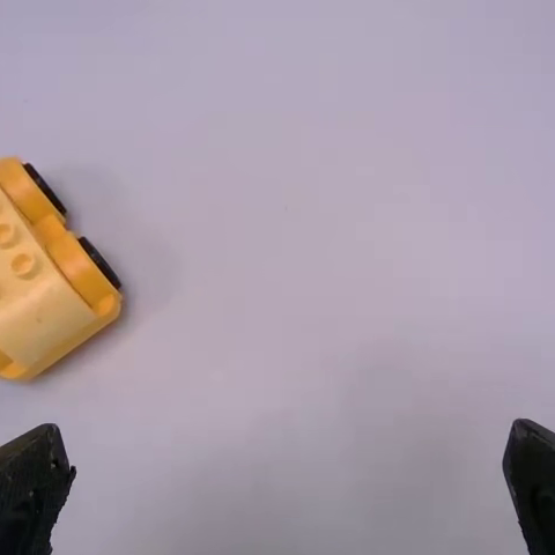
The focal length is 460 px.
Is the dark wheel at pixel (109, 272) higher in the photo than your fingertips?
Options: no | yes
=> yes
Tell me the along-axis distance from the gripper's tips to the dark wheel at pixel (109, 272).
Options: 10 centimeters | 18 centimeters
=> 10 centimeters
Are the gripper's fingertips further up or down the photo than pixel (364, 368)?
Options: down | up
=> down
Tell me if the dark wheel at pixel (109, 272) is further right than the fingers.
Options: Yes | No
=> No
